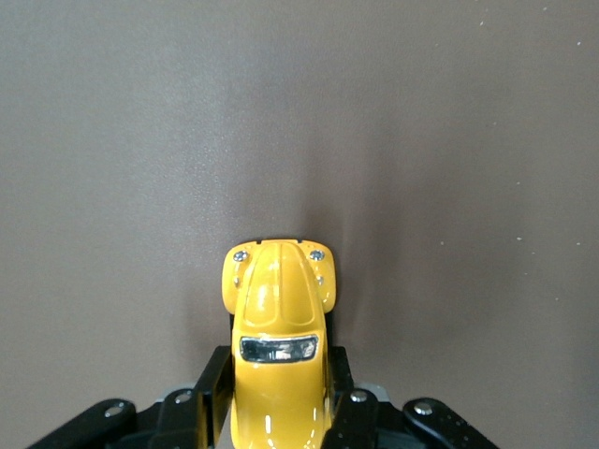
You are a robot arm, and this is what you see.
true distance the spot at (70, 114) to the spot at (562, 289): 23.0 cm
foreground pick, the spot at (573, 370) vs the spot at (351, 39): the spot at (351, 39)
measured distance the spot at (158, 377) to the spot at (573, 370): 19.6 cm
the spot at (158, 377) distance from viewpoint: 16.8 cm
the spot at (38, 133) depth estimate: 15.1 cm
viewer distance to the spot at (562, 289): 16.5 cm
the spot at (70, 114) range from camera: 15.0 cm
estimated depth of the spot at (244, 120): 15.2 cm
